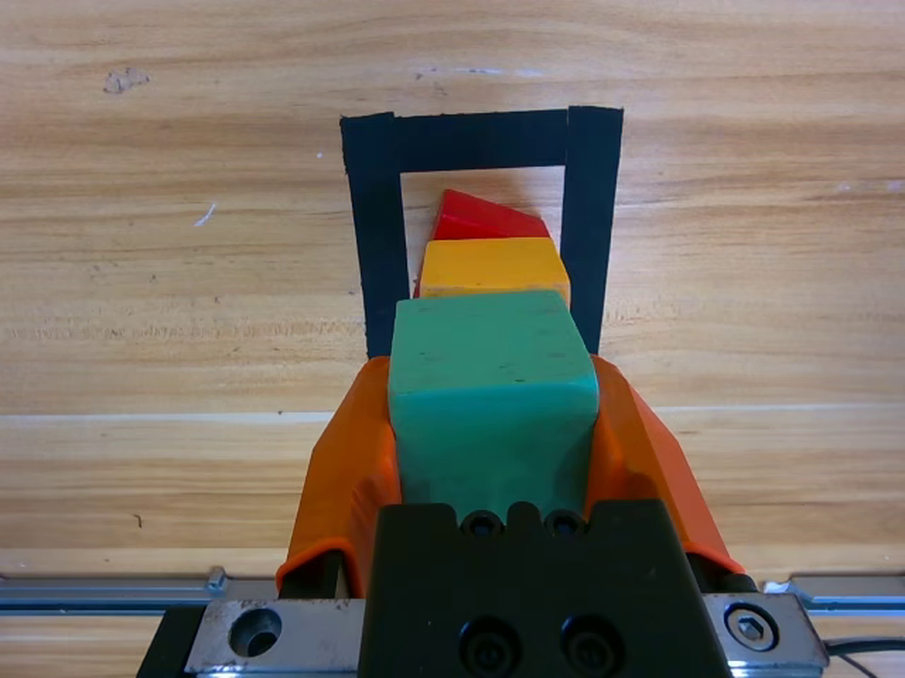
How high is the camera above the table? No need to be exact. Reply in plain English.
The camera is at 22cm.
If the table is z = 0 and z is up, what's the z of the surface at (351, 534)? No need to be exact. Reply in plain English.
It's 15cm up.
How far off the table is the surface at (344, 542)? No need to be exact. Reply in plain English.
It's 16cm up.
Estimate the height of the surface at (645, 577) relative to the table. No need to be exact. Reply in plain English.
Its height is 17cm.
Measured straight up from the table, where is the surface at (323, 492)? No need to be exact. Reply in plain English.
It's 15cm up.
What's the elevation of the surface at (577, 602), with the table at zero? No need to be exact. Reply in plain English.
It's 17cm up.
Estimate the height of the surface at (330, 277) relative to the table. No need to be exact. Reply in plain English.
Its height is 0cm.
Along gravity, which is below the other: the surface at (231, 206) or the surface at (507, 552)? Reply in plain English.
The surface at (231, 206) is lower.
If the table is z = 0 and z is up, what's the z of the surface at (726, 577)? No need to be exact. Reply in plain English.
It's 16cm up.
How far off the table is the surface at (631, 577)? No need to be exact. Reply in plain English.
It's 17cm up.
